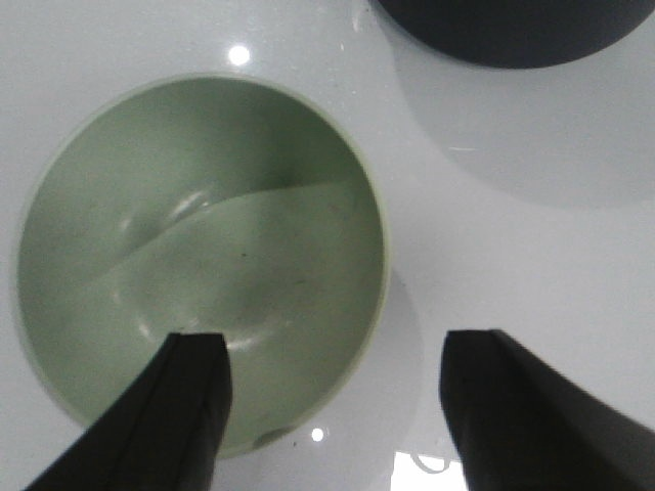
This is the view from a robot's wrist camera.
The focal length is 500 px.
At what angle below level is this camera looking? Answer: 81°
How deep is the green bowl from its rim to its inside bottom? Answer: 54 mm
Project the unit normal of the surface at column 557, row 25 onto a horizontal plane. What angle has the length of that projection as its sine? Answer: 88°
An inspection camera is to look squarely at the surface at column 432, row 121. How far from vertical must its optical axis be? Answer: 0°
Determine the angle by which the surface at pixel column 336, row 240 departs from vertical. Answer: 35°
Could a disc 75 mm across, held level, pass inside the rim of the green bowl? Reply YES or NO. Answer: YES
